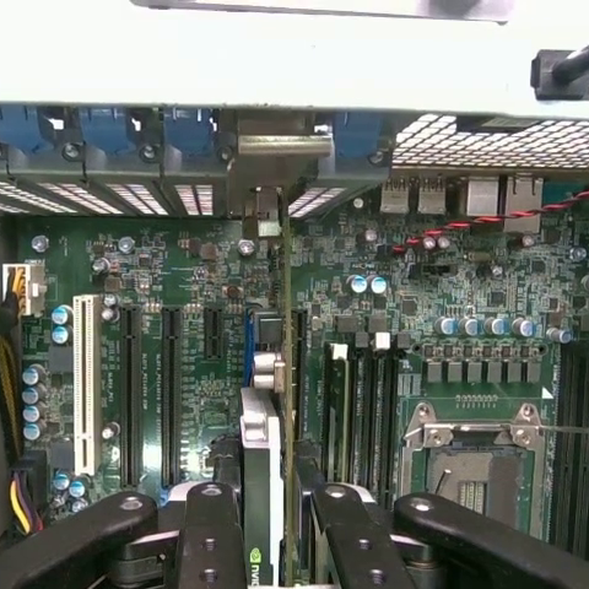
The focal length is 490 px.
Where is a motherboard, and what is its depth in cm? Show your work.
Pixel: (431, 346)
Opposite edges: (22, 345), (566, 368)
Size in the image = sqrt((566 - 22)**2 + (368 - 345)**2) = 544 px
Actual size ~ 27.6 cm
Depth = focal length * actual size / size in the image = 490 * 27.6 / 544 = 24.9 cm
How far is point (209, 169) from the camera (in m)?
0.13
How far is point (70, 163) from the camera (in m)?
0.13
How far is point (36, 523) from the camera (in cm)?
20.1
